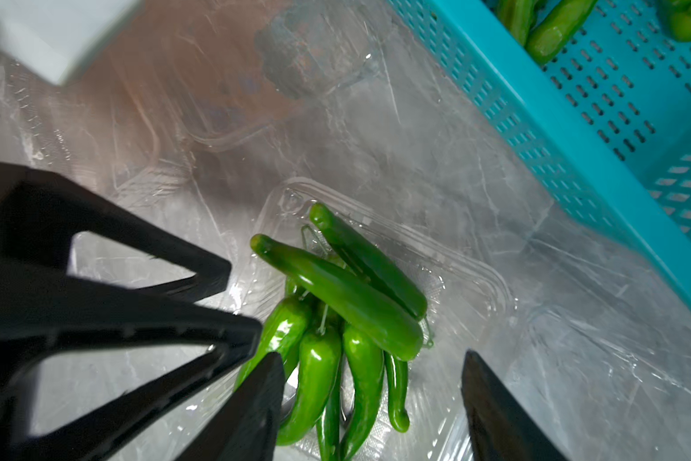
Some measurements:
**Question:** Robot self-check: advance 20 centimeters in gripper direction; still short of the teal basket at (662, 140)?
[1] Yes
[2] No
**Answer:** [2] No

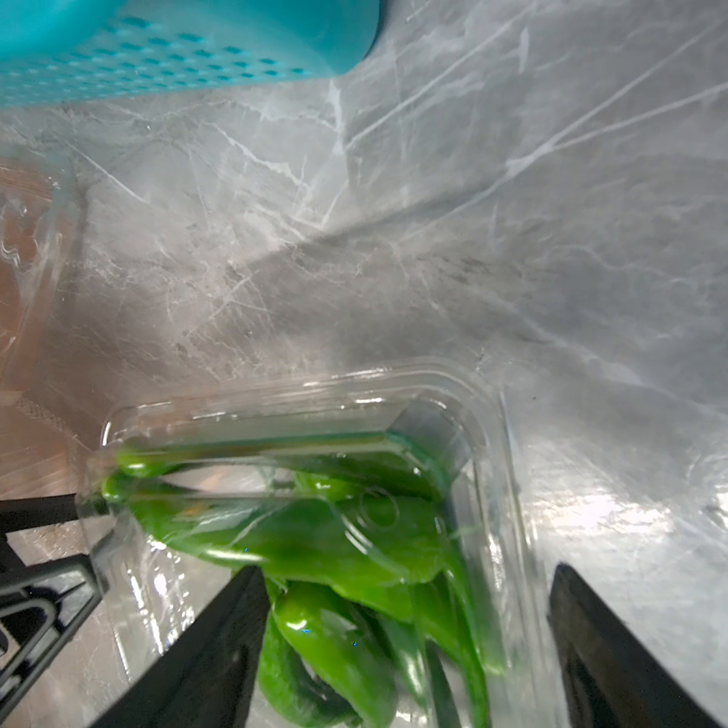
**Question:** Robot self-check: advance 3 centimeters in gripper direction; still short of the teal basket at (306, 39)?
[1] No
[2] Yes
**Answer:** [2] Yes

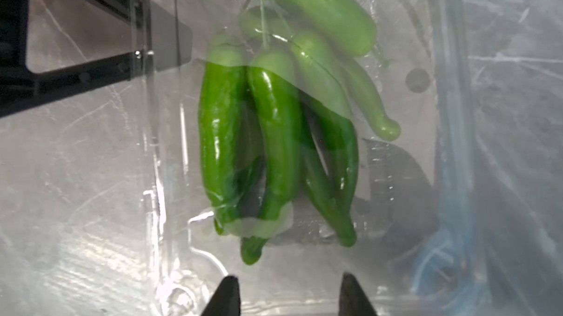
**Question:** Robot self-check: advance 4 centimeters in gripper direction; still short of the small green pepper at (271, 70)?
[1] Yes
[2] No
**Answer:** [1] Yes

